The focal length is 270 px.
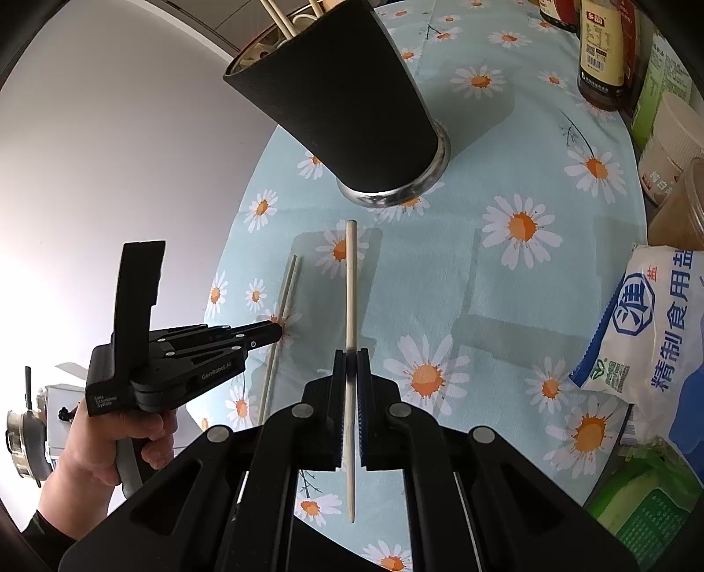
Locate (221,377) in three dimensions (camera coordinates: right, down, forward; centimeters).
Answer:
(-8.3, 5.6, 15.8)

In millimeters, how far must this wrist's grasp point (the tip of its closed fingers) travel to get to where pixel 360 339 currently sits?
86

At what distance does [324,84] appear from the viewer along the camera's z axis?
117 millimetres

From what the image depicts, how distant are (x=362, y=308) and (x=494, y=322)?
0.104m

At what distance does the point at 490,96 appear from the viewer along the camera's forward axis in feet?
0.631

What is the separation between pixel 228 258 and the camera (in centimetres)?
33.8

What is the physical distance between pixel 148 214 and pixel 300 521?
1.381m

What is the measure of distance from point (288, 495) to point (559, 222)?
0.723ft

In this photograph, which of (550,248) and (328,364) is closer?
(550,248)

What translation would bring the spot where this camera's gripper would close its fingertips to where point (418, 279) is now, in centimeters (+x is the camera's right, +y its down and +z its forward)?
(5.2, -4.6, 7.2)

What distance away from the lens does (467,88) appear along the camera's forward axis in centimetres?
20.8

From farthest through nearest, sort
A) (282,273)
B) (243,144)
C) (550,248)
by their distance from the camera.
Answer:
(243,144) > (282,273) > (550,248)

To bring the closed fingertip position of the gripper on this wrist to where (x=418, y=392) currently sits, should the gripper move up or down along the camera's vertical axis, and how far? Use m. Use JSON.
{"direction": "down", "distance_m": 0.036}

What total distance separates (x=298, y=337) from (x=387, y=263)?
10.7 cm

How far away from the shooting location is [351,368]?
0.125 metres

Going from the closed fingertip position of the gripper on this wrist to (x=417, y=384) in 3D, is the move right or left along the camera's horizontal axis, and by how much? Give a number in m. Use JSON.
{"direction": "right", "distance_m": 0.049}

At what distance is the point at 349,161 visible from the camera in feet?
0.617

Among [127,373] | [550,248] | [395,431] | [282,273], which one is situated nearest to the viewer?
[395,431]

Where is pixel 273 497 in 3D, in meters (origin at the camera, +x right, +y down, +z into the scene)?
(-0.017, 0.047, 0.047)

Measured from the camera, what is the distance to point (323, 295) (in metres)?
0.243

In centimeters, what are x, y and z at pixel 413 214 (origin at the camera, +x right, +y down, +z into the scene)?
(5.4, -6.5, 21.4)

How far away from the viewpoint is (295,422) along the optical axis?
0.073m

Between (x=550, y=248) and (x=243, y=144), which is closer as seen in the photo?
(x=550, y=248)

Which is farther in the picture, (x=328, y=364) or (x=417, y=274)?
(x=328, y=364)

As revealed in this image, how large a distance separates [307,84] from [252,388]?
279 millimetres

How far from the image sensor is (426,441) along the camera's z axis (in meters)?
0.067
